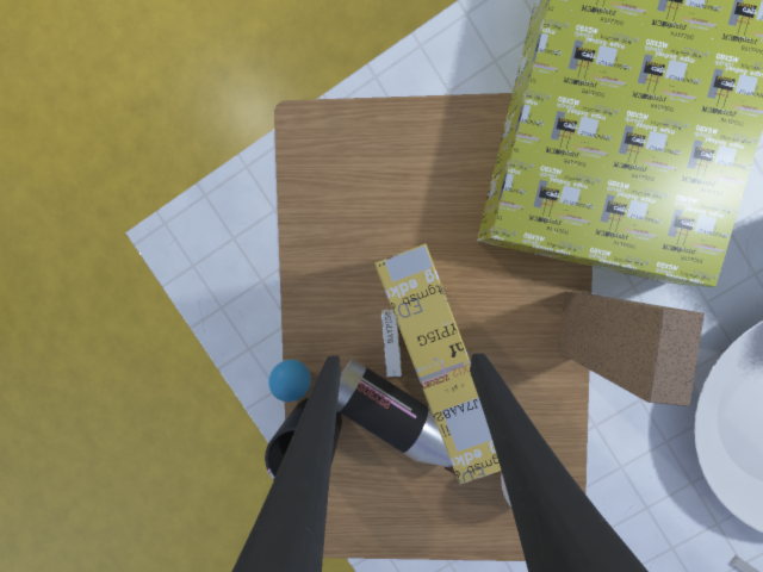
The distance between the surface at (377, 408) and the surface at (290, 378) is 7.9 centimetres.
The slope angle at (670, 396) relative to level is 0 deg.
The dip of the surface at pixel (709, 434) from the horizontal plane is 25 deg.
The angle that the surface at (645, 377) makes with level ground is 89 deg.
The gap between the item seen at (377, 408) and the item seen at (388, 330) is 0.4 centimetres.
